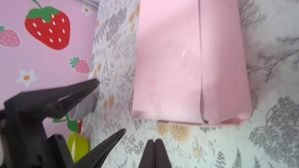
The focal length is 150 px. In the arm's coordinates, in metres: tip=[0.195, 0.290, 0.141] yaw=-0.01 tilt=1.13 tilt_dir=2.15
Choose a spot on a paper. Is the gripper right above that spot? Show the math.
Paper: pixel (174, 37)
Going straight down, the gripper lands at: (240, 137)
Gap right in the picture ≈ -0.018 m
Gap up in the picture ≈ 0.102 m
Picture right, in the arm's axes = (cos(yaw), sin(yaw)) = (cos(-0.01), sin(-0.01)) = (1.000, -0.010)
Picture up, in the arm's axes = (-sin(yaw), cos(yaw)) = (0.010, 1.000)
Move = gap right · picture right + gap up · picture up = -0.018 · (1.000, -0.010) + 0.102 · (0.010, 1.000) = (-0.017, 0.102) m
Target = tip + move = (0.195, 0.290) + (-0.017, 0.102) = (0.178, 0.392) m
Distance to move = √((-0.017)² + 0.102²) = 0.103 m
Lined up (within 0.02 m)? 0.103 ≥ 0.02, so no
